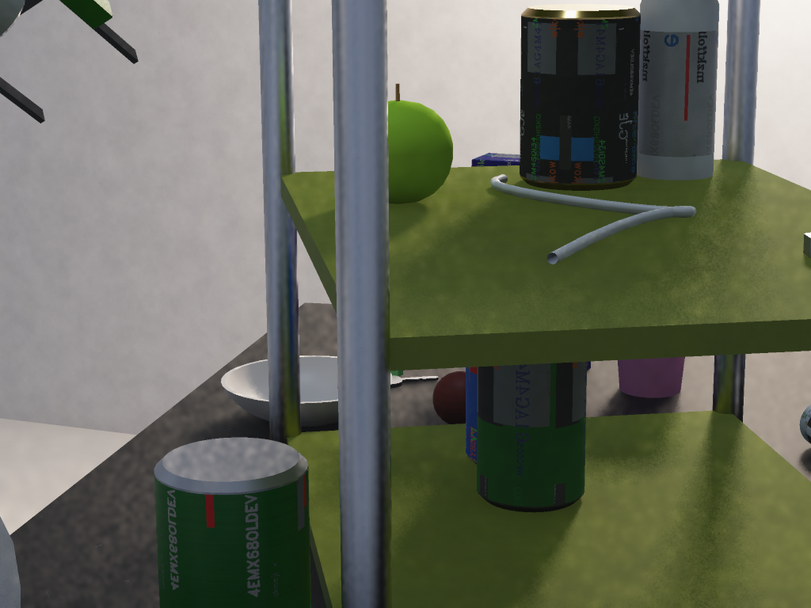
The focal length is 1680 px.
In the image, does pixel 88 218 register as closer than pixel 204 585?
No

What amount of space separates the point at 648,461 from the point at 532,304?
0.37 m

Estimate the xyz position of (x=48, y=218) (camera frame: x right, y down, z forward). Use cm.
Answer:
(-83.3, -19.9, 391.1)

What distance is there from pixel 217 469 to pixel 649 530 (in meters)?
0.30

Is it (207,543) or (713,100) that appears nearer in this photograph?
(207,543)

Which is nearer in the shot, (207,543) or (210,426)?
(207,543)

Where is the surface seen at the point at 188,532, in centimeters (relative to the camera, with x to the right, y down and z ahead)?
(-10.1, 10.7, 78.1)

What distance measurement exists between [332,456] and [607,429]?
0.641 ft

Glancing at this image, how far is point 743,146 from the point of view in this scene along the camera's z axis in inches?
45.16

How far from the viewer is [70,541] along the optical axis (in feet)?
3.29

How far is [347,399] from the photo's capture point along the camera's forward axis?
0.69 meters

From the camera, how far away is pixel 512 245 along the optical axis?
874mm

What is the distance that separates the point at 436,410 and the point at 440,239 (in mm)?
334

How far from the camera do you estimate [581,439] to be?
1.01m

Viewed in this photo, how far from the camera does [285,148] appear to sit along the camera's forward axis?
110.0 cm

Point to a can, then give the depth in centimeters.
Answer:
(531, 435), 98.8 centimeters

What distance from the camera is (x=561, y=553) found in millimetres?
940

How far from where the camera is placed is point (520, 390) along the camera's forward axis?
0.98 metres
